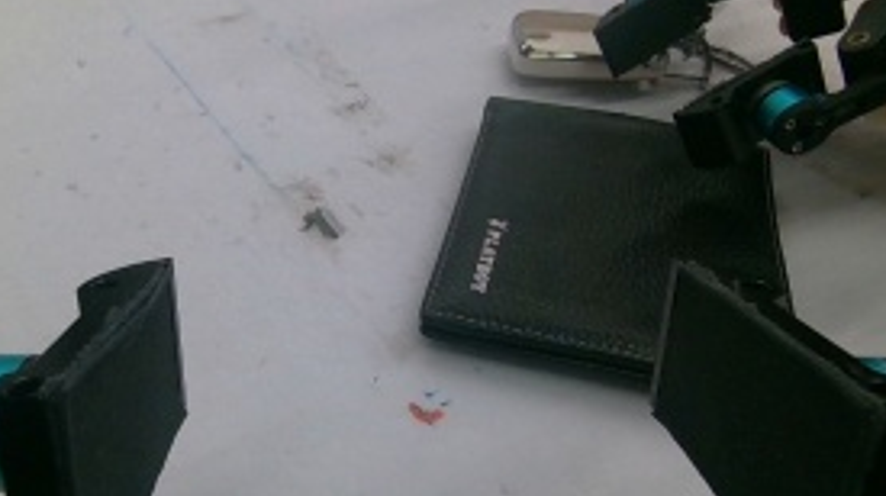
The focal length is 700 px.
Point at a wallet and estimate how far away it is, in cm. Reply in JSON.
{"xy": [587, 204], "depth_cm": 22.3}
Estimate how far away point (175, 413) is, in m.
0.103
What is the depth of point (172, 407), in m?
0.101
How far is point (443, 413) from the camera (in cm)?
18.7
